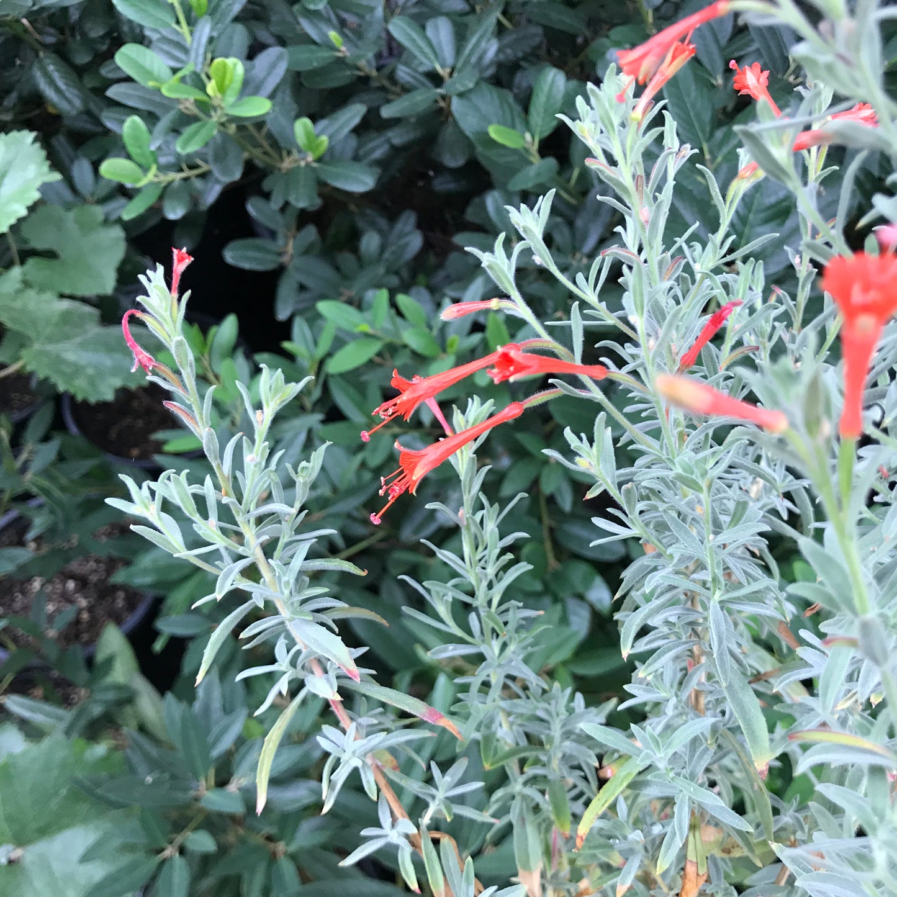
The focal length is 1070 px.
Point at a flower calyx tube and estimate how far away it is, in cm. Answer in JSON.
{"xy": [433, 457], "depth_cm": 24.1}
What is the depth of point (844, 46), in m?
0.179
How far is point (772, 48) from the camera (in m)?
0.357
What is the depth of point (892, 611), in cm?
21.6
